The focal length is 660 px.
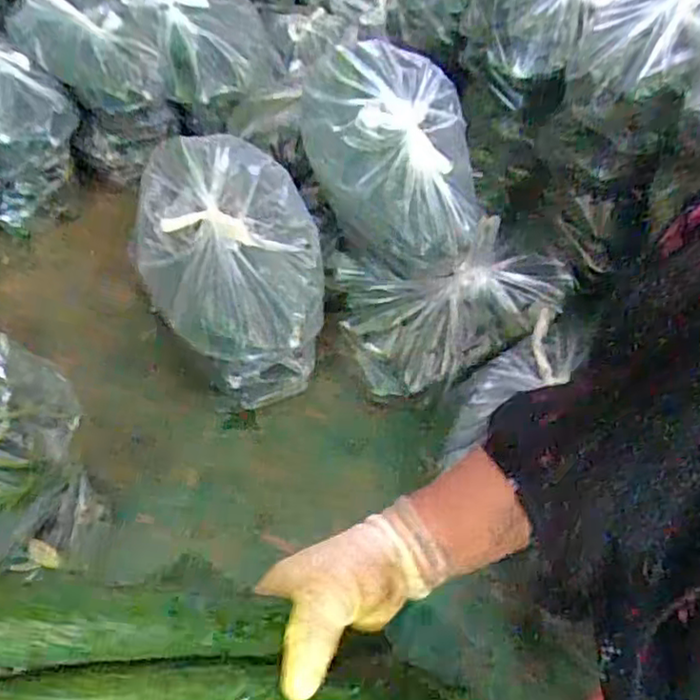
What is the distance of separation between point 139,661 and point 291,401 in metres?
0.573

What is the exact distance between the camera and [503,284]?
0.947 meters

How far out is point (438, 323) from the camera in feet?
3.088

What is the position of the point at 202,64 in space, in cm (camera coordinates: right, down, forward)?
(-24.2, -46.8, 108.6)

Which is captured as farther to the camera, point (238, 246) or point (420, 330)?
point (420, 330)

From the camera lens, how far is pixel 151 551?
31.27 inches

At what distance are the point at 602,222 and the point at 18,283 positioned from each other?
89.5cm

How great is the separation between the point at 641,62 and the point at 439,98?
0.873 feet

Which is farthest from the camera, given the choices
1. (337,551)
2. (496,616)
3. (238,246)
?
(238,246)

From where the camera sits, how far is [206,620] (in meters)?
0.362

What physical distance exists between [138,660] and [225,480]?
510mm

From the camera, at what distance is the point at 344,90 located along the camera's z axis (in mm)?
868

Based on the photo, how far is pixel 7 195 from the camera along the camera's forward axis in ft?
3.415

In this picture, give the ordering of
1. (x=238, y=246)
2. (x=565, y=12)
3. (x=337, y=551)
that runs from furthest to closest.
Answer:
(x=565, y=12)
(x=238, y=246)
(x=337, y=551)

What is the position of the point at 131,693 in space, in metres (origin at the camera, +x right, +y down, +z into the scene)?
(-0.113, 0.179, 0.342)

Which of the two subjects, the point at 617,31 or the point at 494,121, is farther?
the point at 494,121

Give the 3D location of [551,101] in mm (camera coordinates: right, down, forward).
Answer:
(283, -348, 932)

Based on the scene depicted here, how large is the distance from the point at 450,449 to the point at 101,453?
1.435 feet

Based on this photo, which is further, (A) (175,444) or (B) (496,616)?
(A) (175,444)

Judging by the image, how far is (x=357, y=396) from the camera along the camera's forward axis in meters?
0.907

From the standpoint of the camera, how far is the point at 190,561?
31.40 inches

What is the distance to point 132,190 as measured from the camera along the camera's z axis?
3.782 feet

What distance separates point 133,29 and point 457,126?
1.780ft
